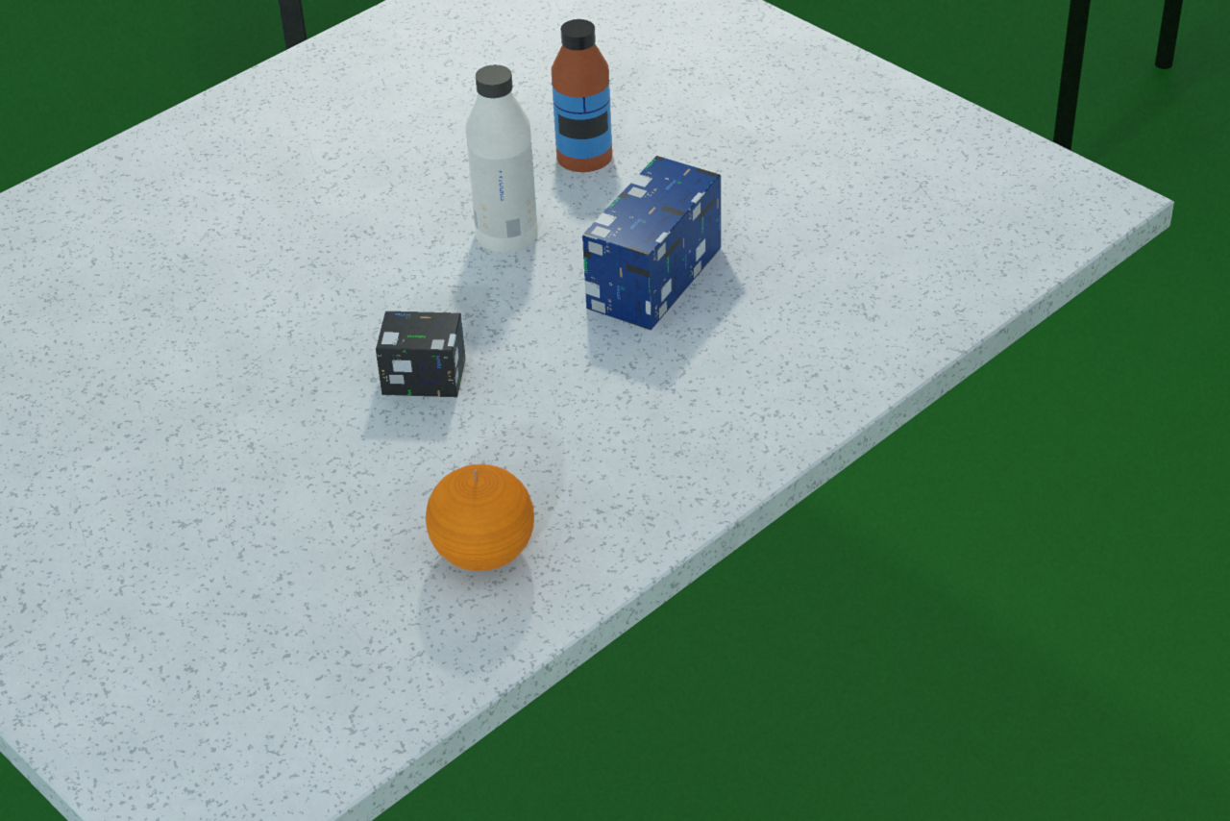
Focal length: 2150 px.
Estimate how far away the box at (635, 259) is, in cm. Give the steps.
Real size ≈ 15.1 cm
Endpoints: (593, 310), (710, 171)
Apparent size = √((710 − 593)² + (310 − 171)²) = 182 px
Distance from the camera = focal length × real size ÷ apparent size = 2150 × 15.1 ÷ 182 = 178.4 cm
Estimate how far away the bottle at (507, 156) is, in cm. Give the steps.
Real size ≈ 5.3 cm
Endpoints: (468, 160), (531, 155)
Apparent size = √((531 − 468)² + (160 − 155)²) = 63 px
Distance from the camera = focal length × real size ÷ apparent size = 2150 × 5.3 ÷ 63 = 180.9 cm
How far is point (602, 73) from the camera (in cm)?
186.3
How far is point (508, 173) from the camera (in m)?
1.782
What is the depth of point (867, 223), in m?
1.848
